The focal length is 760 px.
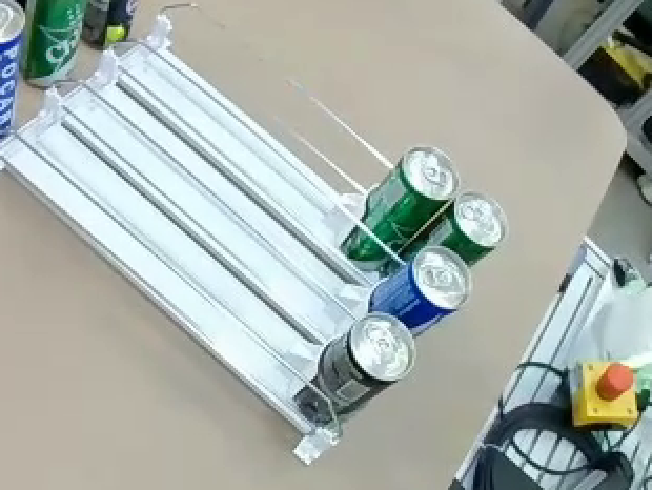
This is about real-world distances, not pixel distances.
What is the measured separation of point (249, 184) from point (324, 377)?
0.721 feet

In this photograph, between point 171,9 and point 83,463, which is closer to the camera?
point 83,463

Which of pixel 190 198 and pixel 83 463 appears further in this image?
pixel 190 198

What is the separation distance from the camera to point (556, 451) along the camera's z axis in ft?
2.962

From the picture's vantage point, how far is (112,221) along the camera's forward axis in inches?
24.54

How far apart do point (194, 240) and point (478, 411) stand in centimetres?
30.7

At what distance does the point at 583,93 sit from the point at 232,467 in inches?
28.87

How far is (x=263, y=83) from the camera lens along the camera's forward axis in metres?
0.773

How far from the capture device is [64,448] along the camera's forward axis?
529mm

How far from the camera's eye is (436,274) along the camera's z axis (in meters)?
0.564

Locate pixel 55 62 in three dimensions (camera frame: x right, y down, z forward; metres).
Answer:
(-0.236, -0.168, 0.638)

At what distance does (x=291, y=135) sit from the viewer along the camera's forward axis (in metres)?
0.755

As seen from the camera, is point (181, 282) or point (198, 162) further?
point (198, 162)

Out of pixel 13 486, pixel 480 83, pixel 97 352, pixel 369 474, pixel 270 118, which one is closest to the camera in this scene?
pixel 13 486

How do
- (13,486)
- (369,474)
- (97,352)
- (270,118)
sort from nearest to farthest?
(13,486)
(97,352)
(369,474)
(270,118)

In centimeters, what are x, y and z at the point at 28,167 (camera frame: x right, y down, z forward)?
(-25.1, -7.1, 61.4)

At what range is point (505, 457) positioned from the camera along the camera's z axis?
0.850 m

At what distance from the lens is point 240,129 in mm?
728

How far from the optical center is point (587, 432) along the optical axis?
92.1cm

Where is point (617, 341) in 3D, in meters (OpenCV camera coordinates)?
(0.394, 0.121, 0.972)

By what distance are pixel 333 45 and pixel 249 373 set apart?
41.1 cm

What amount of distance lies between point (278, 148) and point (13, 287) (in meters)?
0.290
